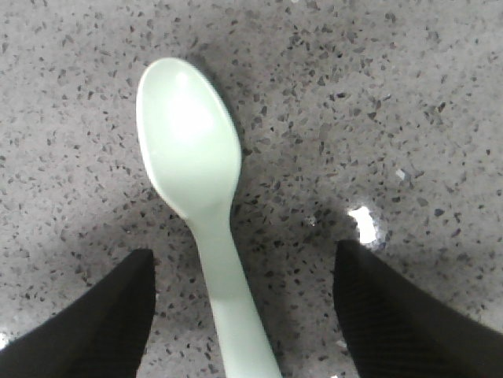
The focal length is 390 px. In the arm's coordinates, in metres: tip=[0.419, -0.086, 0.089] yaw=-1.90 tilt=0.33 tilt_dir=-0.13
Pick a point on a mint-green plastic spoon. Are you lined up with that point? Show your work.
Mint-green plastic spoon: pixel (189, 142)
Spot straight below the gripper: (245, 250)
Offset right in the image ≈ -0.020 m
Offset up in the image ≈ 0.040 m
Image right, in the arm's axes = (cos(yaw), sin(yaw)) = (cos(-1.90), sin(-1.90)) = (-0.323, -0.946)
Image up, in the arm's axes = (-sin(yaw), cos(yaw)) = (0.946, -0.323)
Move = offset right · image right + offset up · image up = -0.020 · (-0.323, -0.946) + 0.040 · (0.946, -0.323) = (0.044, 0.006) m
Target = tip + move = (0.419, -0.086) + (0.044, 0.006) = (0.463, -0.080) m
Distance to move = √(0.044² + 0.006²) = 0.044 m
Lined up (within 0.02 m)? 0.044 ≥ 0.02, so no
